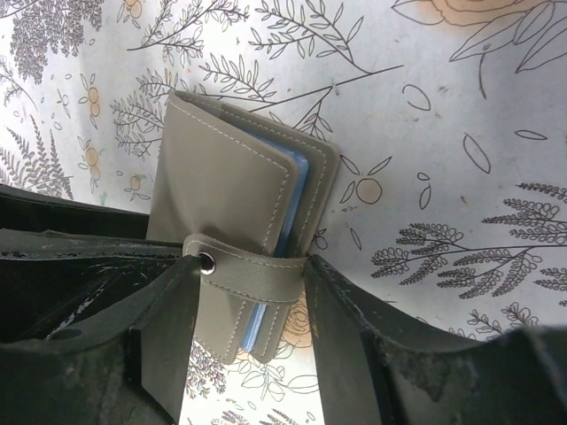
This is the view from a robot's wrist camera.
Right now, the card holder at (227, 177) is 3.5 centimeters from the gripper tips.
To be in line with the blue credit card at (303, 166), the fingertips should slide 1.9 centimeters right.
The camera is separated from the blue credit card at (303, 166) by 13.9 centimeters.
